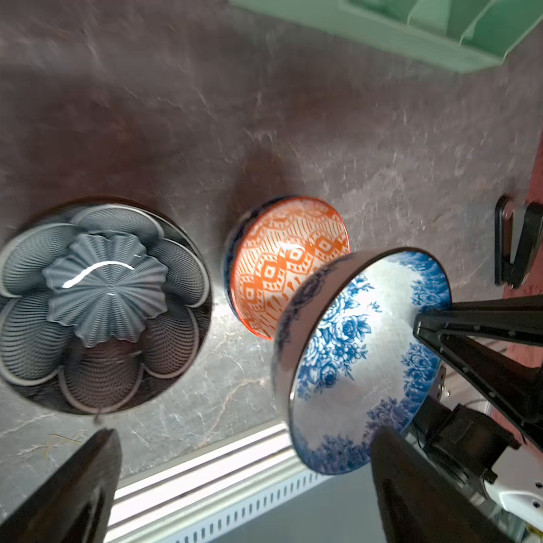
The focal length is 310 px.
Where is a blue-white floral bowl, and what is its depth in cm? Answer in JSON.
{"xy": [358, 357], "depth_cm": 20.2}
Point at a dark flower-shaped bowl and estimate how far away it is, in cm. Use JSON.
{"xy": [100, 300], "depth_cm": 20.3}
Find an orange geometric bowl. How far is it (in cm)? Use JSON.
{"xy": [278, 264], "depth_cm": 30.4}
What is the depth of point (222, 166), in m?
0.28
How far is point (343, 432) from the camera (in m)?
0.18
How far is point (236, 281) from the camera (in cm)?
23.5
